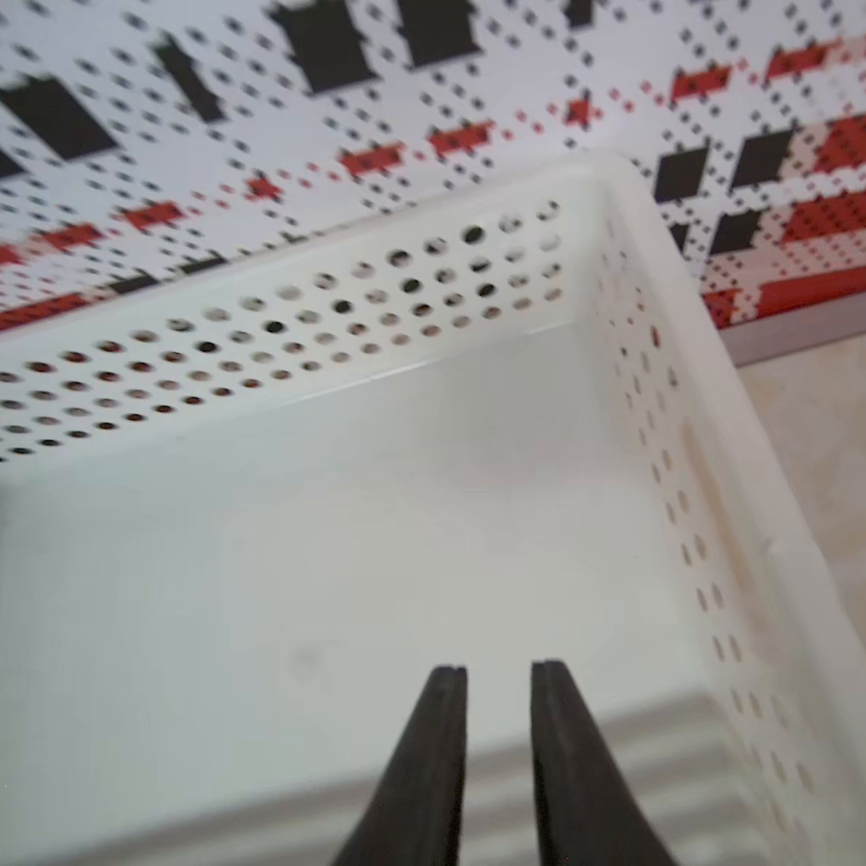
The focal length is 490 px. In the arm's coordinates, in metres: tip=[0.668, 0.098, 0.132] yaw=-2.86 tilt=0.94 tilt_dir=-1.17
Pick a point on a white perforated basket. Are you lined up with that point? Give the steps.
White perforated basket: pixel (163, 521)
Going straight down, the gripper lands at: (529, 699)
Offset right in the image ≈ -0.179 m
Offset up in the image ≈ 0.069 m
Image right, in the arm's axes = (cos(yaw), sin(yaw)) = (cos(-2.86), sin(-2.86)) = (-0.961, -0.278)
Image up, in the arm's axes = (-sin(yaw), cos(yaw)) = (0.278, -0.961)
Move = offset right · image right + offset up · image up = -0.179 · (-0.961, -0.278) + 0.069 · (0.278, -0.961) = (0.191, -0.017) m
Target = tip + move = (0.668, 0.098) + (0.191, -0.017) = (0.859, 0.081) m
Length of the move = √(0.191² + (-0.017)²) = 0.192 m
Lined up (within 0.02 m)? 0.192 ≥ 0.02, so no
